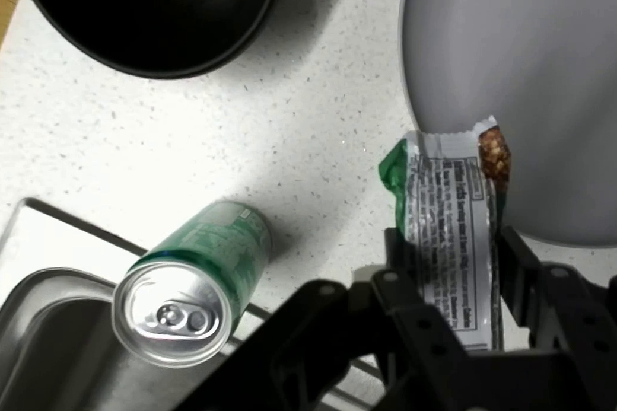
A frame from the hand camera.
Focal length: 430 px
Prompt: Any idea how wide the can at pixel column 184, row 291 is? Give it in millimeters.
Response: 51 millimeters

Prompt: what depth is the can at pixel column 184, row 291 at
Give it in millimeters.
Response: 196 millimeters

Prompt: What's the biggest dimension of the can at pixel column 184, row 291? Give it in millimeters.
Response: 105 millimeters

